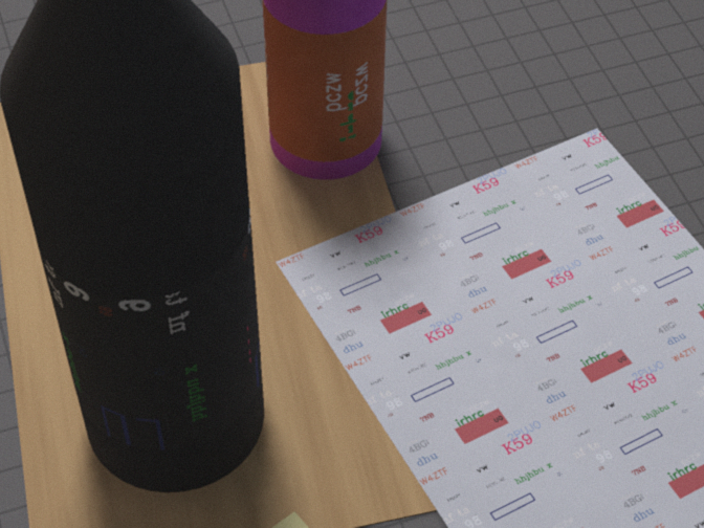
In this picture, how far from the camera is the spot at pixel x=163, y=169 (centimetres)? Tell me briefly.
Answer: Its depth is about 51.3 centimeters.
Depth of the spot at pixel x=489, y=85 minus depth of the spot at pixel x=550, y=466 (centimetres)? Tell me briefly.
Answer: About 16.3 centimeters.
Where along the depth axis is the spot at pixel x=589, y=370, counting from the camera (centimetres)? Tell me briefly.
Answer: The camera is 73.4 centimeters from the spot at pixel x=589, y=370.
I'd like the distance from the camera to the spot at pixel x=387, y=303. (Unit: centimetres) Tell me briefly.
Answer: Estimated at 75.9 centimeters.
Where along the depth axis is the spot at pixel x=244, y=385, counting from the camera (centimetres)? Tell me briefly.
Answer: Approximately 65.5 centimeters.
